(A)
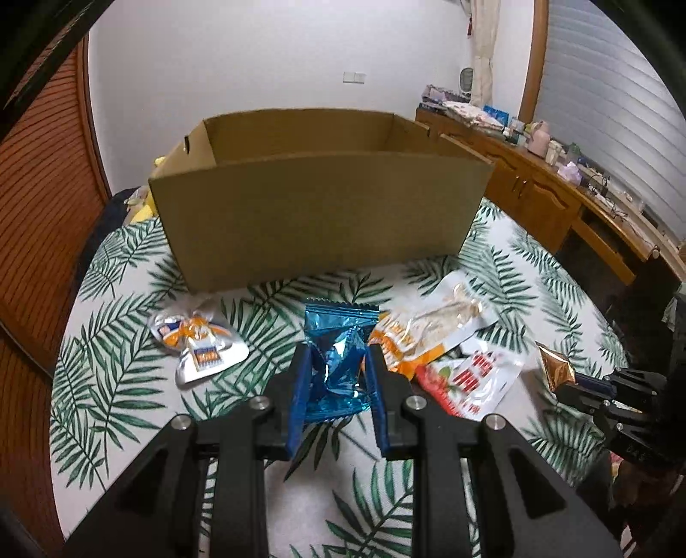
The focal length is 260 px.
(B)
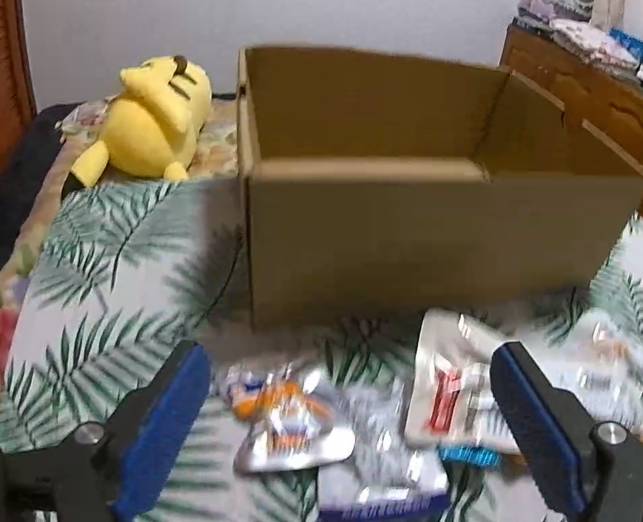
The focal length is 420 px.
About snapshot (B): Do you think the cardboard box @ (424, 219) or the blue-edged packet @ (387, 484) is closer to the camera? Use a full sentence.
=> Looking at the cardboard box @ (424, 219) and the blue-edged packet @ (387, 484), what sits nearer the lens is the blue-edged packet.
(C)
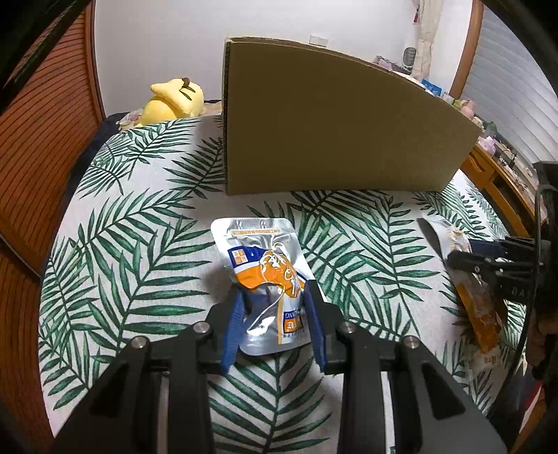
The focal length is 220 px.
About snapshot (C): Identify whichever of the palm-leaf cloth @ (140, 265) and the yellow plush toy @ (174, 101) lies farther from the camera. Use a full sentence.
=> Given the palm-leaf cloth @ (140, 265) and the yellow plush toy @ (174, 101), the farther one from the lens is the yellow plush toy.
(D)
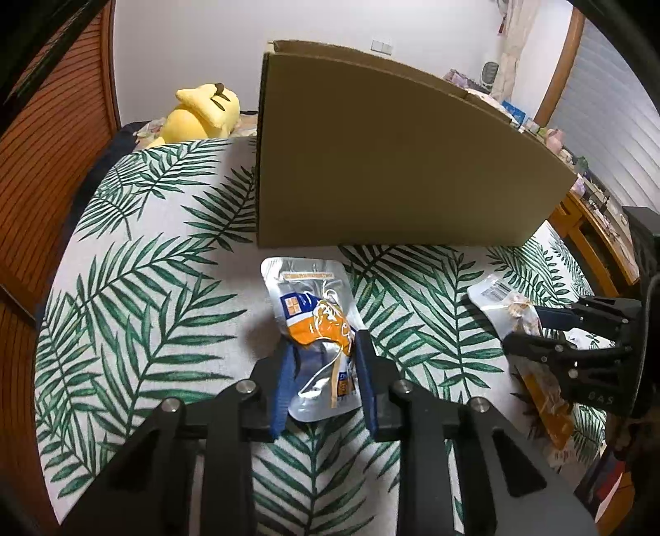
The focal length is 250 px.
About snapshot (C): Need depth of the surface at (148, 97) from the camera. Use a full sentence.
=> Seen from the camera, the surface at (148, 97) lies at a depth of 52.6 inches.
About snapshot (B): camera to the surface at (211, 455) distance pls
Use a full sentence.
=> Looking through the camera, the surface at (211, 455) is about 8.3 inches away.
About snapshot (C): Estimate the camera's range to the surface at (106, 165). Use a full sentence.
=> Seen from the camera, the surface at (106, 165) lies at a depth of 7.4 inches.
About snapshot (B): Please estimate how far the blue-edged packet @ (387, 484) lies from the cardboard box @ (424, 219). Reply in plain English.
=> Straight-line distance, the blue-edged packet @ (387, 484) to the cardboard box @ (424, 219): 5.8 inches.
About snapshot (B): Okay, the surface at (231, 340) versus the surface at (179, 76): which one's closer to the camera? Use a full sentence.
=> Of the surface at (231, 340) and the surface at (179, 76), the camera is closer to the surface at (231, 340).
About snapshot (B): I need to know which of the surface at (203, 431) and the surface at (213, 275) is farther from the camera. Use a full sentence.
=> Of the pair the surface at (203, 431) and the surface at (213, 275), the one farther out is the surface at (213, 275).
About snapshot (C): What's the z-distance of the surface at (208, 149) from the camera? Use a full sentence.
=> The surface at (208, 149) appears at a camera distance of 8.7 inches.
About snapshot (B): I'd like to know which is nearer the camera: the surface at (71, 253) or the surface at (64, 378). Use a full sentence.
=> Of the surface at (71, 253) and the surface at (64, 378), the lower depth value goes to the surface at (64, 378).
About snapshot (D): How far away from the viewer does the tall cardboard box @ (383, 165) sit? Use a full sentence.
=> By my estimate, the tall cardboard box @ (383, 165) is 5.0 inches from the camera.
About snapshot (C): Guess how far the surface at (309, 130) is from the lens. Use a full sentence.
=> The depth at the surface at (309, 130) is 5.6 inches.
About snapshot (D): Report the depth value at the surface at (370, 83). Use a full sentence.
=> The z-distance from the camera to the surface at (370, 83) is 3.3 inches.
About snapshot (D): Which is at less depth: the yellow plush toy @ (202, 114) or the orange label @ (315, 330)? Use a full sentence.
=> Out of the yellow plush toy @ (202, 114) and the orange label @ (315, 330), closest to the camera is the orange label.
